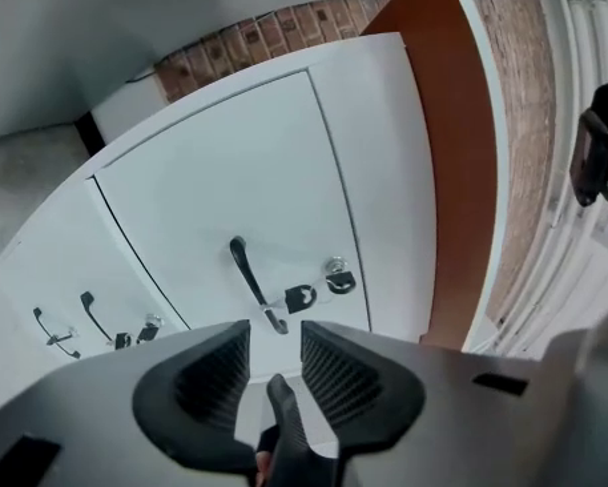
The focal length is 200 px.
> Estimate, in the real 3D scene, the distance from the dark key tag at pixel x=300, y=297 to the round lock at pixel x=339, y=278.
Approximately 0.035 meters
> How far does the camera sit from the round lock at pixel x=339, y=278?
Approximately 0.160 meters
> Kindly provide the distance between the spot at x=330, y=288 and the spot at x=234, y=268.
Approximately 0.079 meters
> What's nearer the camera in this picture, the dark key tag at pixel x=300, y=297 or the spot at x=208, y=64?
The dark key tag at pixel x=300, y=297
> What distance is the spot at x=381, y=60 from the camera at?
Approximately 0.103 meters
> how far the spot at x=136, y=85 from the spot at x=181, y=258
Approximately 0.685 meters
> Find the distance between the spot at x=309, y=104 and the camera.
Approximately 0.112 meters
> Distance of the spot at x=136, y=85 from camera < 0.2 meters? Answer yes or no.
No
